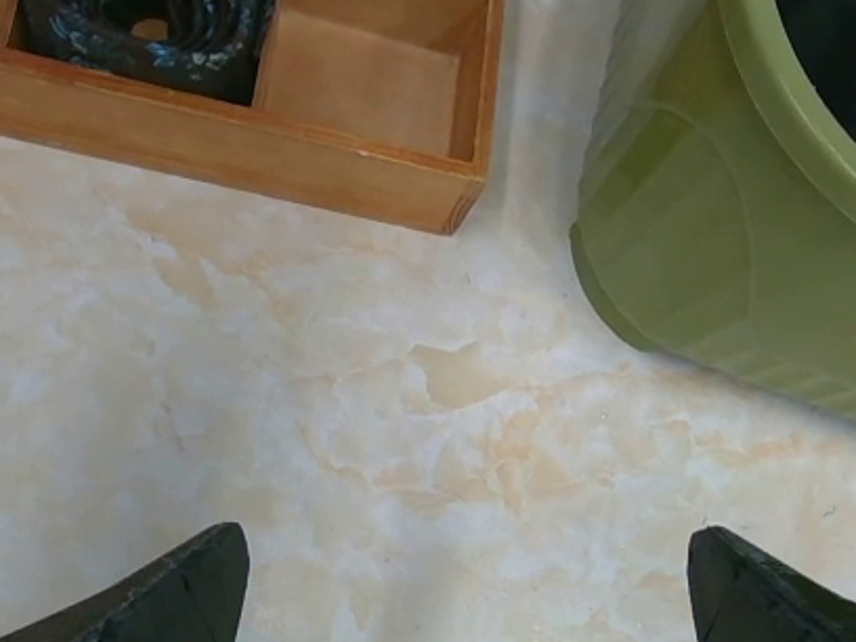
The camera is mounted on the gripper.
Q1. Gripper needs to go left or right to reach the wooden tray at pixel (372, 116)?
Options: left | right
A1. left

Q2. Is the olive-green container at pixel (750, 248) on the gripper's right or left side?
Options: left | right
A2. right

Q3. How far does the arm still need to advance before the fingertips are even with the olive-green container?
Options: 0.135 meters | 0.297 meters
A3. 0.135 meters

